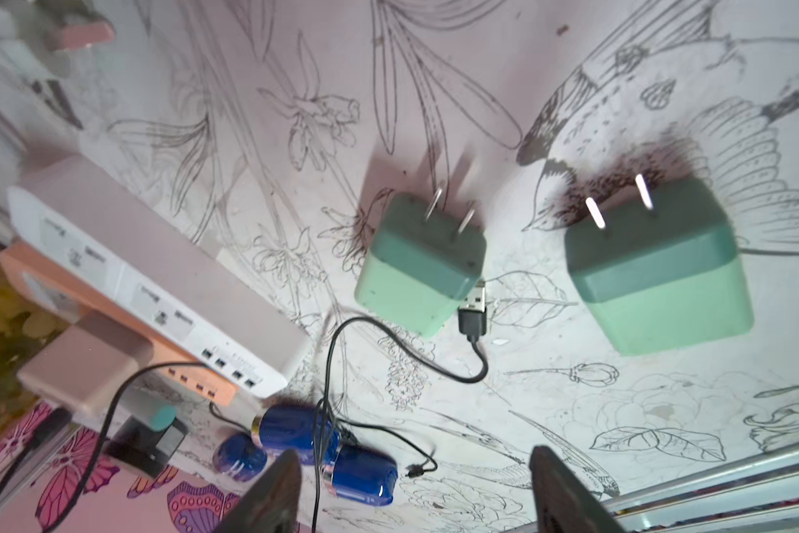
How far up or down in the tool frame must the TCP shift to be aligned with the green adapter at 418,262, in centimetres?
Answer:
up by 4.0
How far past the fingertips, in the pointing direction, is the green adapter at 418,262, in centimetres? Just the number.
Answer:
4.7
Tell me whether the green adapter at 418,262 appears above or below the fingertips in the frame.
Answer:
above
